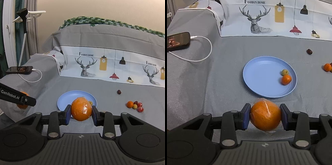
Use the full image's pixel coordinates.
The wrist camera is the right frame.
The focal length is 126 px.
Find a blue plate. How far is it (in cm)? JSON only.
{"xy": [263, 85], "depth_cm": 43.9}
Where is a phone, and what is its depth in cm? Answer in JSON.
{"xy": [167, 44], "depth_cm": 27.4}
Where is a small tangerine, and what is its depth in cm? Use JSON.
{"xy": [286, 80], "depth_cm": 43.8}
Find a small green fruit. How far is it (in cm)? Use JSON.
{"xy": [284, 72], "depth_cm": 47.3}
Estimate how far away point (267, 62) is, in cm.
50.9
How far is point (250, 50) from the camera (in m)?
0.57
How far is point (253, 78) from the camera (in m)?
0.45
